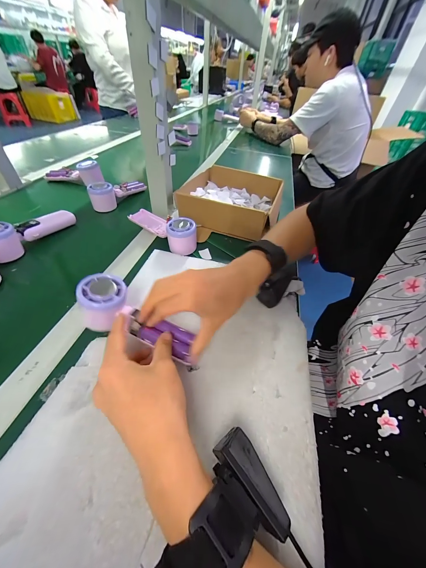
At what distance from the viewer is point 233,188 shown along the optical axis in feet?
1.91

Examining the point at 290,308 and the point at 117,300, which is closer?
the point at 117,300

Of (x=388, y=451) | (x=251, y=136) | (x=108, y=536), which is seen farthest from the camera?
(x=251, y=136)

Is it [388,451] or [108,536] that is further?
[388,451]

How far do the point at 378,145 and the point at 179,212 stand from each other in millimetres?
1780

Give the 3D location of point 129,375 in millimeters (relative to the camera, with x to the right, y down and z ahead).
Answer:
(-73, 79, 191)

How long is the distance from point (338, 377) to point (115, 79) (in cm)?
167.2

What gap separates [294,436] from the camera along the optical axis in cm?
23.0

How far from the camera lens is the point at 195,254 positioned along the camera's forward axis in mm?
431

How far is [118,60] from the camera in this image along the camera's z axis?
3.651ft

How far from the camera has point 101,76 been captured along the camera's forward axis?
1.16 meters

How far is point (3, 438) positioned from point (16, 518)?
7.1cm

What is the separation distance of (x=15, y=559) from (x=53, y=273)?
42.8 cm

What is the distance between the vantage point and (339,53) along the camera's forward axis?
95.9cm

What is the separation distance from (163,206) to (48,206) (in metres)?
0.37

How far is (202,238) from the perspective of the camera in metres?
0.50

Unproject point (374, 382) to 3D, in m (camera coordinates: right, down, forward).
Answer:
(0.164, 0.099, 0.224)

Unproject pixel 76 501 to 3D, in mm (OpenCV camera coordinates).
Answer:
(-114, 181, 189)

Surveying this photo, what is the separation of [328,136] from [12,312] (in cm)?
137.1

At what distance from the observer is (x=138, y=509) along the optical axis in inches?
7.38

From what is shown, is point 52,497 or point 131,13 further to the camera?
point 131,13

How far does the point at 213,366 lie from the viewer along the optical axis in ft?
0.92

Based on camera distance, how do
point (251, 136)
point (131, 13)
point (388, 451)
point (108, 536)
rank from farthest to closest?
point (251, 136), point (131, 13), point (388, 451), point (108, 536)
